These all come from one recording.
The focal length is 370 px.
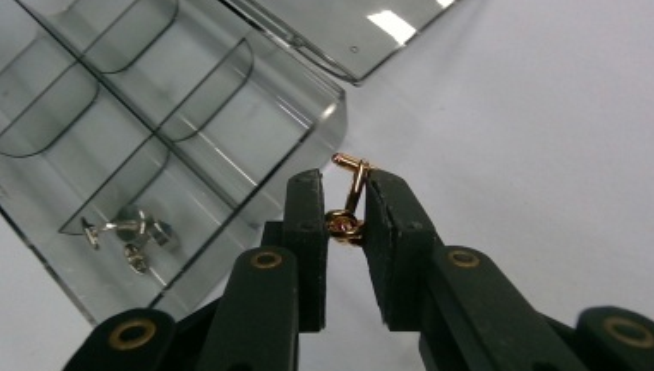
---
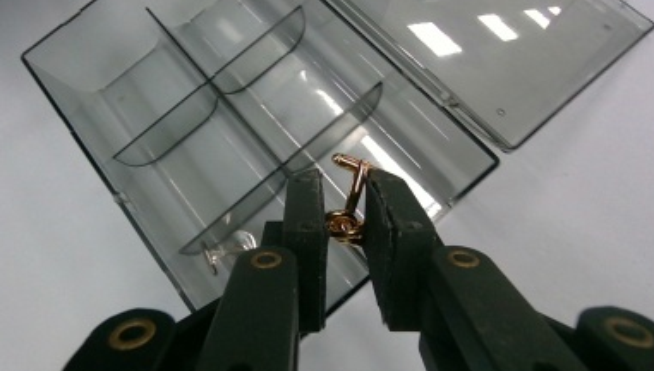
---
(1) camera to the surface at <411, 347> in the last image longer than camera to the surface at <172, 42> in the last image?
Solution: No.
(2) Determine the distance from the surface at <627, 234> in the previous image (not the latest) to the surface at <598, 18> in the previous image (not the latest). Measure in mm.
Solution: The estimated distance from the surface at <598, 18> in the previous image (not the latest) to the surface at <627, 234> in the previous image (not the latest) is 104 millimetres.
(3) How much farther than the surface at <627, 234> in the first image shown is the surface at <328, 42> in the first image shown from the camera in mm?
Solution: The surface at <328, 42> in the first image shown is farther from the camera than the surface at <627, 234> in the first image shown by 34 millimetres.
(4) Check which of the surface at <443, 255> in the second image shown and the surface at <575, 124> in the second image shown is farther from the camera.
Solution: Between the surface at <443, 255> in the second image shown and the surface at <575, 124> in the second image shown, the object deeper in the scene is the surface at <575, 124> in the second image shown.
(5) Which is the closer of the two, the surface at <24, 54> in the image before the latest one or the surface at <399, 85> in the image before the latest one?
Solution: Of the surface at <24, 54> in the image before the latest one and the surface at <399, 85> in the image before the latest one, the camera is closer to the surface at <399, 85> in the image before the latest one.
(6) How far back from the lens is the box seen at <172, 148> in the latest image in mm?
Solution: Relative to the camera, the box seen at <172, 148> in the latest image sits at a depth of 200 millimetres.
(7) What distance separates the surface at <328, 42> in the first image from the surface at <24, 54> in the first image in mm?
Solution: Between the surface at <328, 42> in the first image and the surface at <24, 54> in the first image, the distance is 176 millimetres.
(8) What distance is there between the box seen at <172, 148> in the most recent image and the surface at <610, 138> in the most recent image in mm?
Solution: The estimated distance from the surface at <610, 138> in the most recent image to the box seen at <172, 148> in the most recent image is 219 millimetres.
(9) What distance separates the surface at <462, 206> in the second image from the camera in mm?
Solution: The camera's distance to the surface at <462, 206> in the second image comes out to 177 millimetres.
